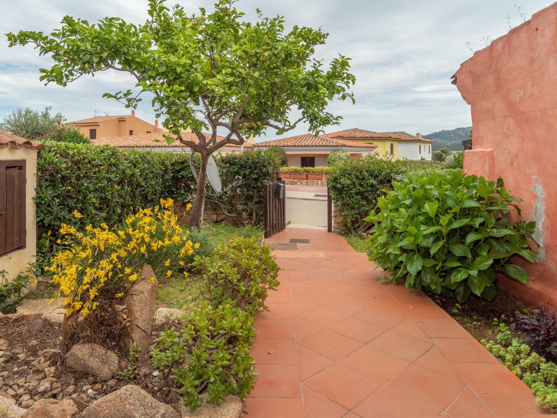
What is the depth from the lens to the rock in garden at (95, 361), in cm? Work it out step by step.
Edge pixels: (67, 352), (118, 367)
Physical span across the line of sight: about 38.4 cm
Apparent span = sqrt((118 - 67)^2 + (367 - 352)^2) = 53 px
Focal length: about 350 px
Distance = focal length * physical span / apparent span = 350 * 38.4 / 53 = 253.6 cm
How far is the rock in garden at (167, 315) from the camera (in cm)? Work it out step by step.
Edge pixels: (154, 321), (185, 312)
Physical span across the line of sight: about 31.7 cm
Apparent span = sqrt((185 - 154)^2 + (321 - 312)^2) = 32 px
Distance = focal length * physical span / apparent span = 350 * 31.7 / 32 = 346.7 cm
